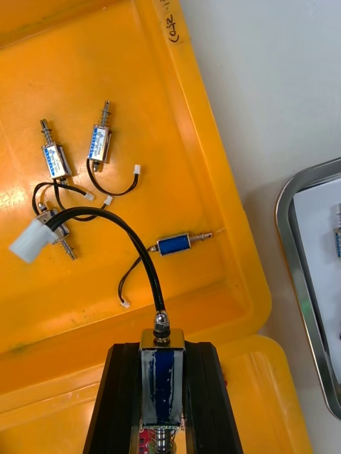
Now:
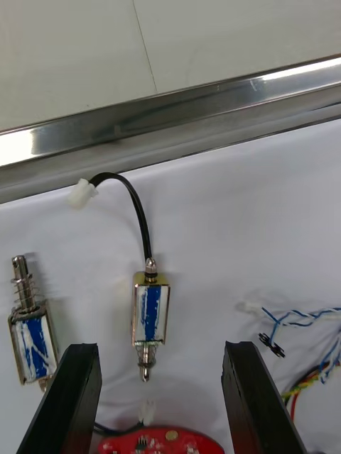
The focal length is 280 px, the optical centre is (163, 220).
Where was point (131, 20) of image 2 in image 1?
out of view
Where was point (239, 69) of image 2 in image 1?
out of view
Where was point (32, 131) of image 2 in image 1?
out of view
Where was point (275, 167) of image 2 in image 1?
out of view
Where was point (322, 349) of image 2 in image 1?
out of view
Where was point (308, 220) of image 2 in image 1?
out of view
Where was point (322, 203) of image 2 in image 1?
out of view
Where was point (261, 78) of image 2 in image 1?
out of view
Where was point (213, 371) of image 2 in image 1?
out of view
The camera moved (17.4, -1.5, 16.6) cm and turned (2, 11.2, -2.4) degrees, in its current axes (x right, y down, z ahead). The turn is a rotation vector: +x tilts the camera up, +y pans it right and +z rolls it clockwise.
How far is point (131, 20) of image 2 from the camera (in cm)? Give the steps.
In image 1: out of view, so can't triangulate
Depth ≈ 12.3 cm
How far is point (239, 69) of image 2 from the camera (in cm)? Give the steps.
In image 1: out of view, so can't triangulate
Depth ≈ 13.5 cm
